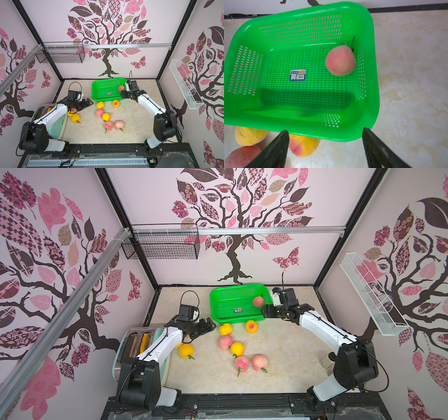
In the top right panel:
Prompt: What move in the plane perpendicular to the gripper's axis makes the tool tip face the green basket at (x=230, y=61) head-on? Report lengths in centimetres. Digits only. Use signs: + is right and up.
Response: (-26.7, 1.8)

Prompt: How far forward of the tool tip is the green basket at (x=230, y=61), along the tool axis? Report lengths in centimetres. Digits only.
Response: 19.2

